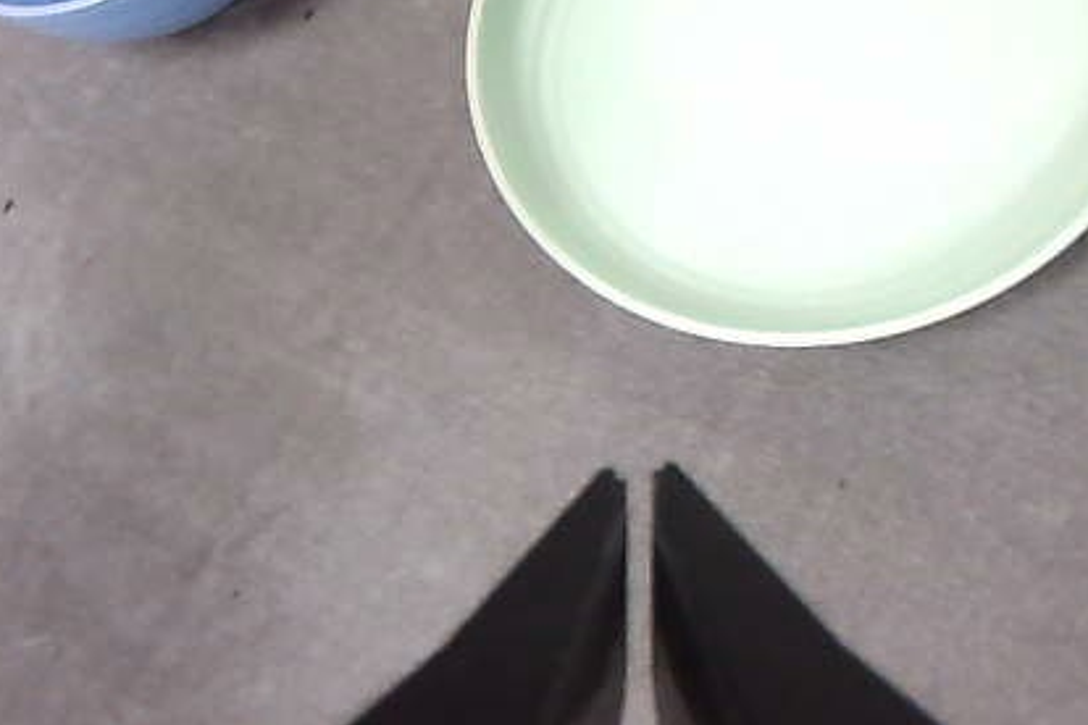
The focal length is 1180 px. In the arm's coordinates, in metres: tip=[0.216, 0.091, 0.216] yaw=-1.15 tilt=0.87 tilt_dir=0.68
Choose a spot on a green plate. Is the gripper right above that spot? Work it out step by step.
Green plate: at (826, 40)
Spot straight below the gripper: (856, 687)
Offset right in the picture: about 0.005 m, after correcting for the viewing angle (in raw pixels, the point is left of the landing spot)
Offset up in the picture: about 0.178 m
Picture right, in the arm's axes = (cos(yaw), sin(yaw)) = (cos(-1.15), sin(-1.15)) = (0.408, -0.913)
Picture up, in the arm's axes = (-sin(yaw), cos(yaw)) = (0.913, 0.408)
Move = offset right * picture right + offset up * picture up = 0.005 * (0.408, -0.913) + 0.178 * (0.913, 0.408) = (0.165, 0.068) m
Target = tip + move = (0.216, 0.091) + (0.165, 0.068) = (0.381, 0.159) m
Distance to move = sqrt(0.165^2 + 0.068^2) = 0.178 m
Lined up (within 0.02 m)? 0.178 >= 0.02, so no
